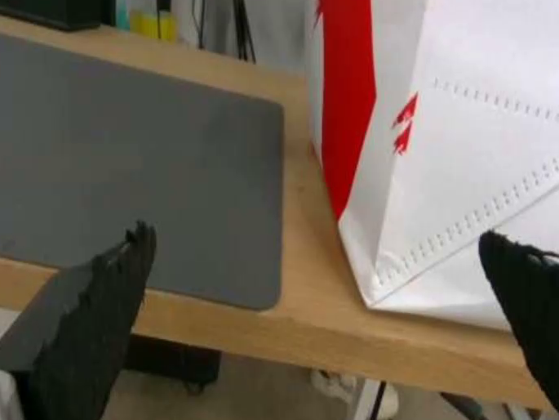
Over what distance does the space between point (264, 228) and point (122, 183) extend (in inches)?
4.30

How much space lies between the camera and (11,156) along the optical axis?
29.2cm

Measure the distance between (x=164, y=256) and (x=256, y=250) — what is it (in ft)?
0.186

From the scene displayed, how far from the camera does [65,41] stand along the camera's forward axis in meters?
0.612

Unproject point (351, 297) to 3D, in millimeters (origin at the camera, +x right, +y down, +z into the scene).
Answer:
(42, 39, 229)

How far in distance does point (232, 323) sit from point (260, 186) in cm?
14.1

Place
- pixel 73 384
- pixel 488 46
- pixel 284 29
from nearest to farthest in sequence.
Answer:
pixel 73 384 < pixel 488 46 < pixel 284 29

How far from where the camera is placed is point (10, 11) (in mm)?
652

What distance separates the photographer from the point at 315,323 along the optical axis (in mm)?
206

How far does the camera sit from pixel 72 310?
3.32 inches

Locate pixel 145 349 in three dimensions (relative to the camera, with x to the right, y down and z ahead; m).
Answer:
(-0.416, 0.324, 1.212)

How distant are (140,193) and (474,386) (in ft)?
0.772

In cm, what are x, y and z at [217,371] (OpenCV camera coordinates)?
(-19.9, 38.4, 123.8)

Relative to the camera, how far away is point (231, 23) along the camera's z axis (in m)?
2.698

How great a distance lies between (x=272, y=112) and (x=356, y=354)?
14.41 inches

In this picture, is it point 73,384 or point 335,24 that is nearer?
point 73,384

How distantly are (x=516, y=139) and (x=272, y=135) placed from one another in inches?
11.44

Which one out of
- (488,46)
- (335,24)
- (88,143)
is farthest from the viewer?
(88,143)

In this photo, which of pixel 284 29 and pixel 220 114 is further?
pixel 284 29

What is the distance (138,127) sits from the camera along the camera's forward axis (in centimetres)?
38.5

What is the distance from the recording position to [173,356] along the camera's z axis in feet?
4.008

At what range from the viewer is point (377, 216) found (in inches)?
8.52

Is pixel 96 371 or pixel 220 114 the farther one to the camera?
pixel 220 114
